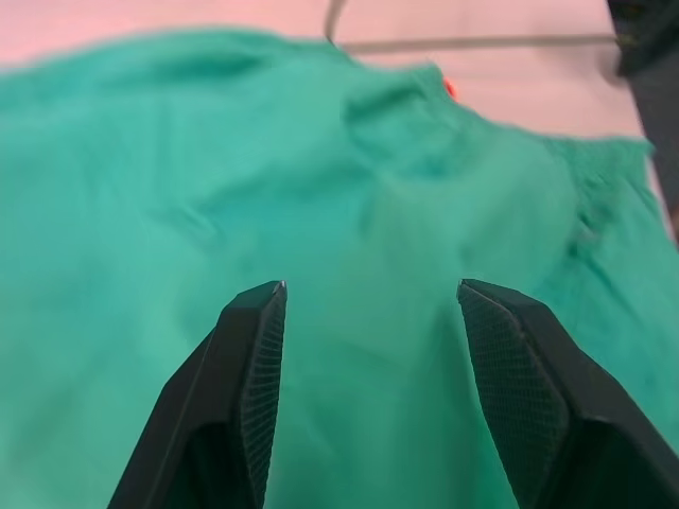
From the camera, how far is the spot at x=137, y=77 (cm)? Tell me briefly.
The spot at x=137, y=77 sits 23.8 cm from the camera.

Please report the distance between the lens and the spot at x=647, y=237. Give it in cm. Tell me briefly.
The spot at x=647, y=237 sits 18.4 cm from the camera.

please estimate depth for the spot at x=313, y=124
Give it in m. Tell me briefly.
In this image, the depth of the spot at x=313, y=124 is roughly 0.205 m.

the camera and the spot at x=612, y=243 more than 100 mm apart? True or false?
true

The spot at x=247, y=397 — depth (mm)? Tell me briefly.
Relative to the camera, the spot at x=247, y=397 sits at a depth of 65 mm.

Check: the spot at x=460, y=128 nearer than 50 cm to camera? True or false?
true

